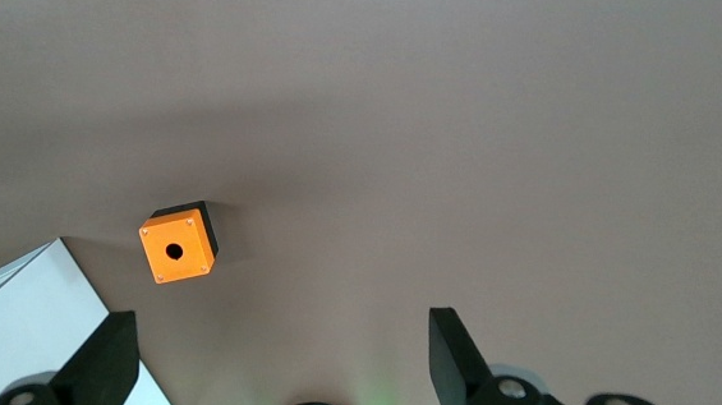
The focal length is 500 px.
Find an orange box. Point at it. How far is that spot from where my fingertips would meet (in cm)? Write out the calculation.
Where the fingertips would meet: pixel (283, 316), depth: about 16.4 cm
Orange box: pixel (178, 236), depth: about 61.3 cm
Forward = object depth - fingertip depth = 61.3 - 16.4 = 44.9 cm
Right of the fingertips: about -16.0 cm
Down from the fingertips: about 6.5 cm
Total distance = sqrt(forward^2 + right^2 + down^2) = sqrt(44.9^2 + (-16.0)^2 + 6.5^2) = 48.1 cm
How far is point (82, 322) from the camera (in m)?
0.638
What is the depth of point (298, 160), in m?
0.654
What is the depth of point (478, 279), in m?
0.690
